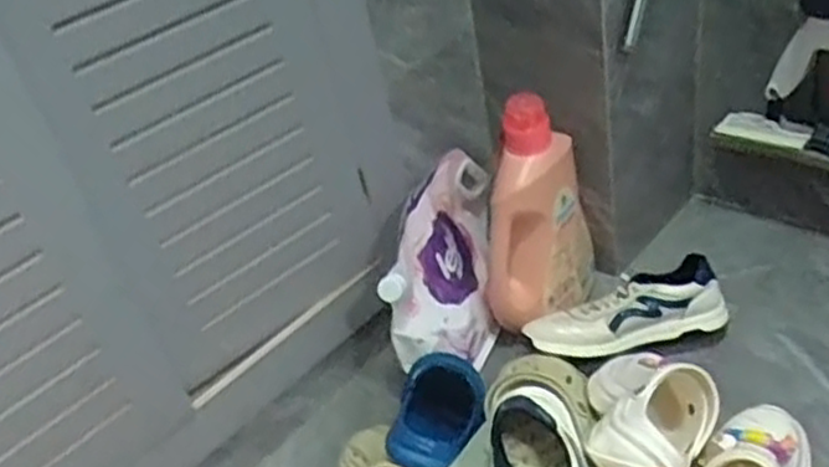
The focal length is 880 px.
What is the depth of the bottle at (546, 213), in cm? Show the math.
Edges: (528, 92), (517, 332)
True span ≈ 31.7 cm
Apparent span = √((528 − 517)² + (332 − 92)²) = 240 px
Depth = focal length × true span ÷ apparent span = 880 × 31.7 ÷ 240 = 116.2 cm
